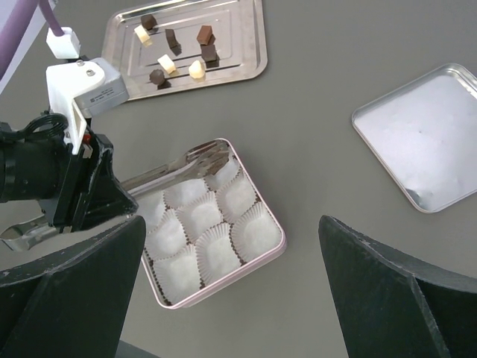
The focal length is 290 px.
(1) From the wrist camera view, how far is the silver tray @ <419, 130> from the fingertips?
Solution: ~404 millimeters
